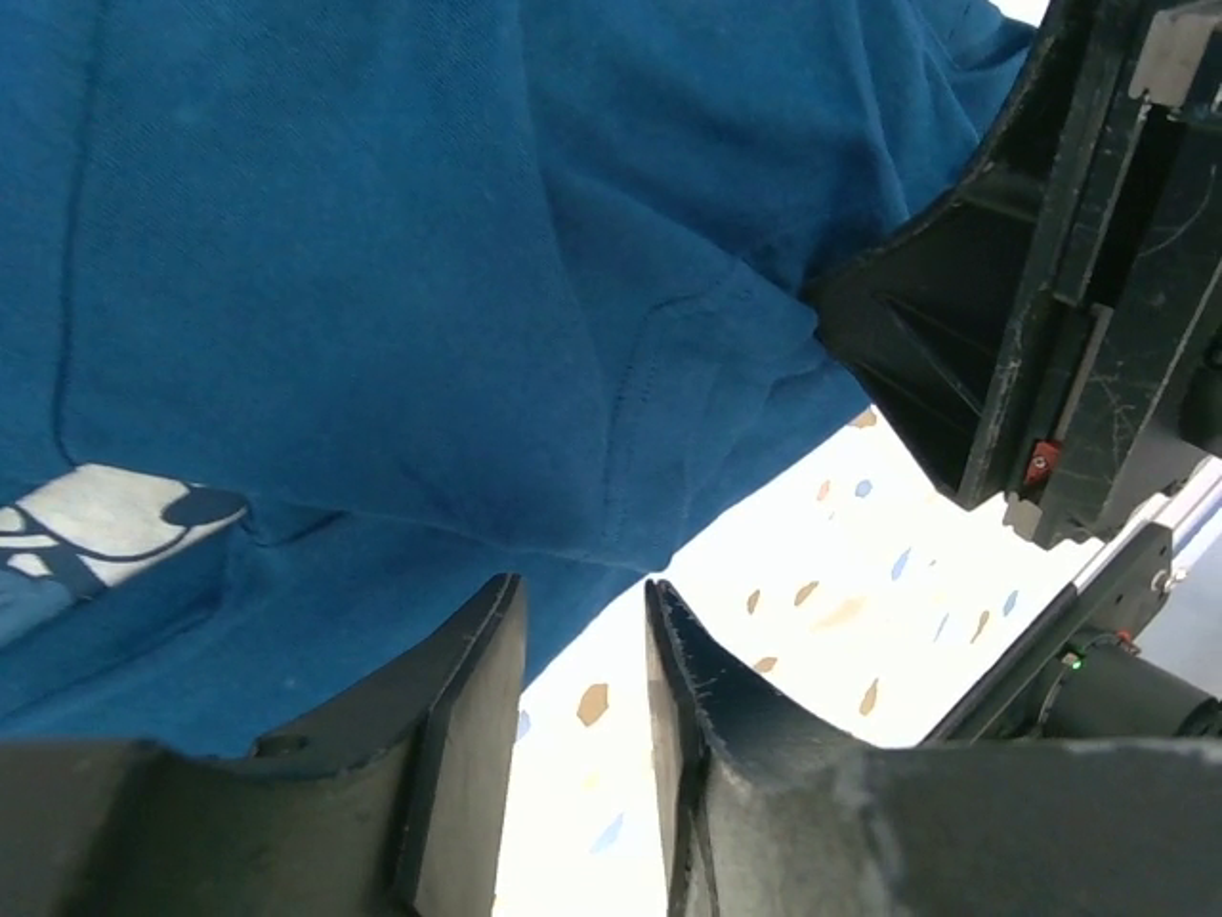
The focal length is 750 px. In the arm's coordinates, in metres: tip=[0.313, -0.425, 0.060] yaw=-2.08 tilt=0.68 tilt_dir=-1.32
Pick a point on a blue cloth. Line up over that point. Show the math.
Blue cloth: pixel (430, 277)
Spot straight below the gripper: (528, 535)
Error right in the image ~ -0.017 m
Error up in the image ~ 0.058 m
Image right, in the arm's axes = (cos(yaw), sin(yaw)) = (cos(-2.08), sin(-2.08)) = (-0.487, -0.873)
Image up, in the arm's axes = (-sin(yaw), cos(yaw)) = (0.873, -0.487)
Move = error right * image right + error up * image up = -0.017 * (-0.487, -0.873) + 0.058 * (0.873, -0.487) = (0.059, -0.013) m
Target = tip + move = (0.313, -0.425) + (0.059, -0.013) = (0.372, -0.438) m
Distance to move = sqrt(0.059**2 + (-0.013)**2) = 0.060 m
Lined up before moving (within 0.02 m)? 0.060 >= 0.02, so no
